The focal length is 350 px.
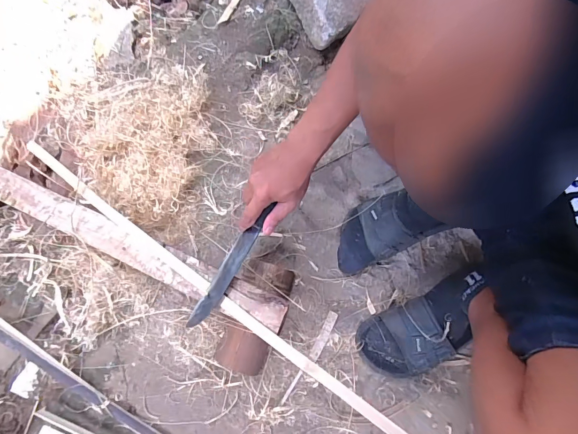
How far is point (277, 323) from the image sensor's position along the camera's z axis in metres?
0.525

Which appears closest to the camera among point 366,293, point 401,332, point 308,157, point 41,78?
point 308,157

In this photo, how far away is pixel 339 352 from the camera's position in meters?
0.605

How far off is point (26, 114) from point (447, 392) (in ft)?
3.143

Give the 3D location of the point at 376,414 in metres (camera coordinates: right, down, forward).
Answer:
(0.123, 0.276, 0.491)

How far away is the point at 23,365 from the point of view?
63.0 centimetres

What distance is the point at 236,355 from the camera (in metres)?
0.554

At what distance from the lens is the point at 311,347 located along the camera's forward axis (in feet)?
1.980

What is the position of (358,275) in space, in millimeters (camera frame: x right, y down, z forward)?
(125, 105, 633)

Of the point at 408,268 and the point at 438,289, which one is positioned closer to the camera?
the point at 438,289

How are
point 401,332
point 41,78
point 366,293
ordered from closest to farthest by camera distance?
point 401,332
point 366,293
point 41,78

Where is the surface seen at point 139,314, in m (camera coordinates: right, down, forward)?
(-0.260, 0.170, 0.611)

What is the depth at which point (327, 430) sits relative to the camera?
1.901ft

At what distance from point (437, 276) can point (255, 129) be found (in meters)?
0.446

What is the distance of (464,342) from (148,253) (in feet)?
1.773

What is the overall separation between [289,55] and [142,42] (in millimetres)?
325

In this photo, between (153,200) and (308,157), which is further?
(153,200)

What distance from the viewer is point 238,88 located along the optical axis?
0.718m

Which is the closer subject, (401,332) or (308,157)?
(308,157)

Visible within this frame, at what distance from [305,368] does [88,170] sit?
520mm

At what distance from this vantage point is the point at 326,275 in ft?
2.088

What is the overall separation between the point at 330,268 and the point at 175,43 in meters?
0.572

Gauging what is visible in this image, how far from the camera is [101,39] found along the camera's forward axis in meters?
0.762
